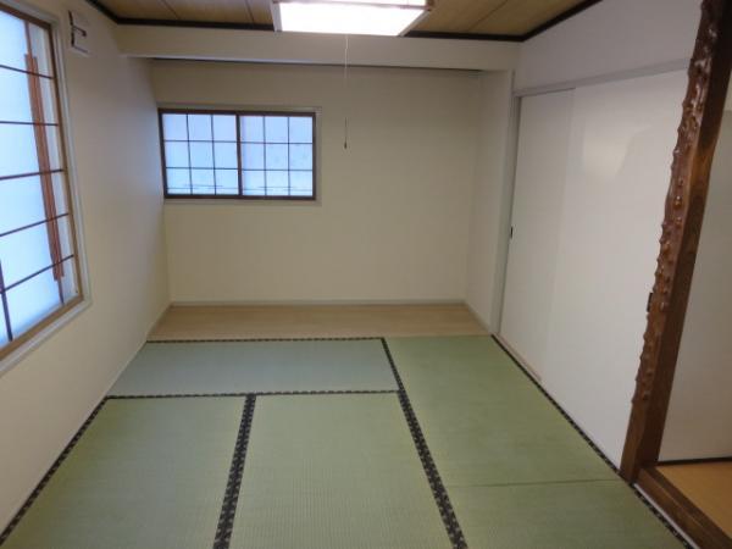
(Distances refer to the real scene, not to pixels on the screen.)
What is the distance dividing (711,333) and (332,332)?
3.11 meters

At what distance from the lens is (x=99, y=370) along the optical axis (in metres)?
3.51

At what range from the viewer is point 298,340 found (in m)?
4.68

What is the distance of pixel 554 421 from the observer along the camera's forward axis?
11.1 ft

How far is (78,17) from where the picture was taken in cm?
314

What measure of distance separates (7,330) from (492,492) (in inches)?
101

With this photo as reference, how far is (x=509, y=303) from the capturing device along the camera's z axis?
466 centimetres

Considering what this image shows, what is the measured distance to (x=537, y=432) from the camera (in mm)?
3240

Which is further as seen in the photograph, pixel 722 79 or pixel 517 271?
pixel 517 271

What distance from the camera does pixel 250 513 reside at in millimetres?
2479

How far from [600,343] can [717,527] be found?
1.07 metres

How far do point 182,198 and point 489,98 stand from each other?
3.24 m

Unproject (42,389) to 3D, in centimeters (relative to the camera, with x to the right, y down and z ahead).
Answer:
(-170, 60, 271)

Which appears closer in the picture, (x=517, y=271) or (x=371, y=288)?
(x=517, y=271)

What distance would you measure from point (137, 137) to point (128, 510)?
3.10 metres

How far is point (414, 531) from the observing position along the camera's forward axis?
239 cm

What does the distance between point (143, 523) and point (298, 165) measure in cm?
380

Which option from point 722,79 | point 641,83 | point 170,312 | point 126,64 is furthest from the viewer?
point 170,312

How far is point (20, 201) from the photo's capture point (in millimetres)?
2689

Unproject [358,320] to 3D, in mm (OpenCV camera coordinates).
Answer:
(-81, 469, 5293)

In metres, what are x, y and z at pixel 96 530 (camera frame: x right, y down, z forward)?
(-1.22, 1.16, 2.35)

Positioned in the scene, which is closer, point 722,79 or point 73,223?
point 722,79

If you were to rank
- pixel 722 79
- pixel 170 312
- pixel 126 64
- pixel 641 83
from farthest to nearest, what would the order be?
1. pixel 170 312
2. pixel 126 64
3. pixel 641 83
4. pixel 722 79
